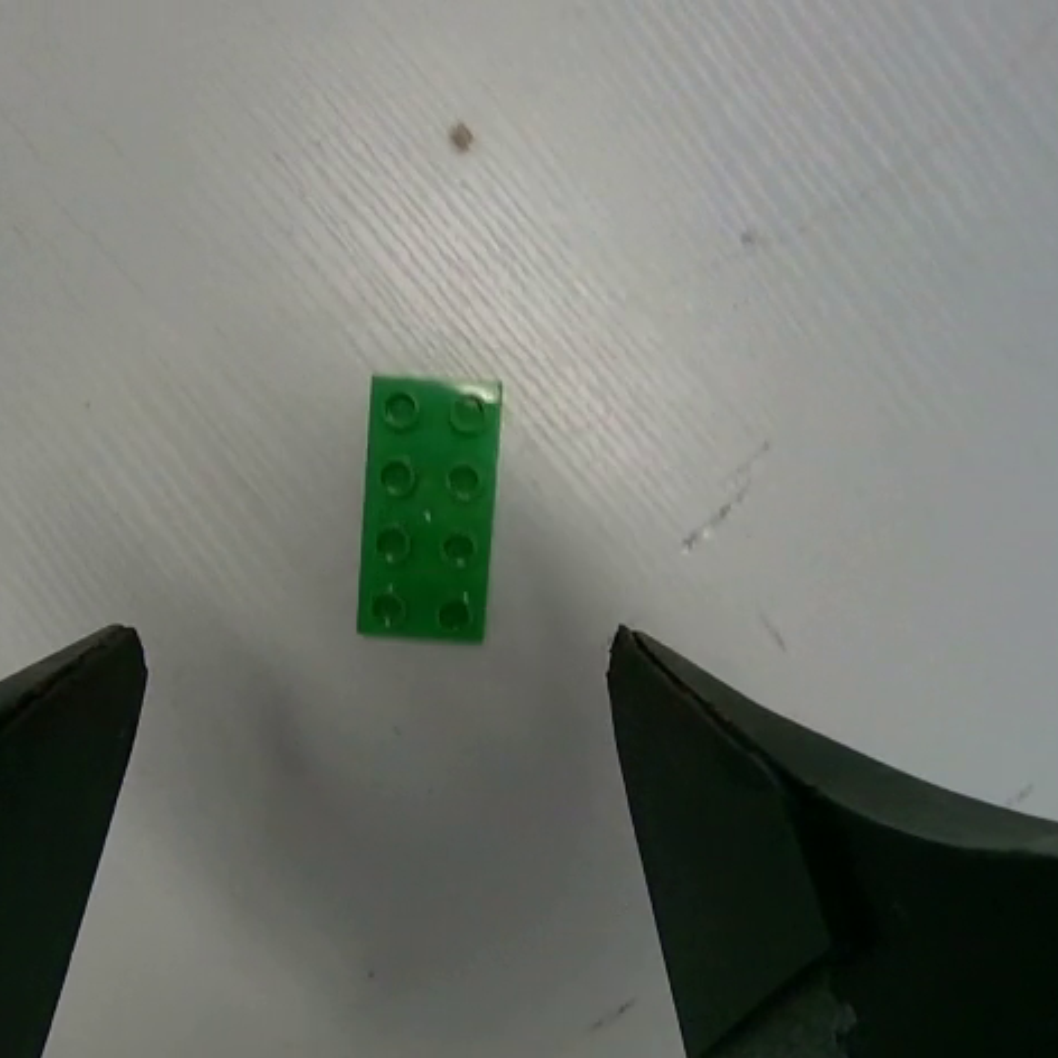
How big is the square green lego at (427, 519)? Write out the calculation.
Physical span: about 6.2 cm
Edges: (420, 637), (437, 380)
Span in pixels = sqrt((437 - 420)^2 + (637 - 380)^2) = 258 px
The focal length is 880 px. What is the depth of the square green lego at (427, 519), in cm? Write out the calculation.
Depth = focal length * physical span / span in pixels = 880 * 6.2 / 258 = 21.1 cm
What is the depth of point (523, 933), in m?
0.234
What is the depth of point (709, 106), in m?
0.206
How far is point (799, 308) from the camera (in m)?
0.210
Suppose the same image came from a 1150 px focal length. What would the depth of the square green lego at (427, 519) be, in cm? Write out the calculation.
Depth = focal length * physical span / span in pixels = 1150 * 6.2 / 258 = 27.6 cm
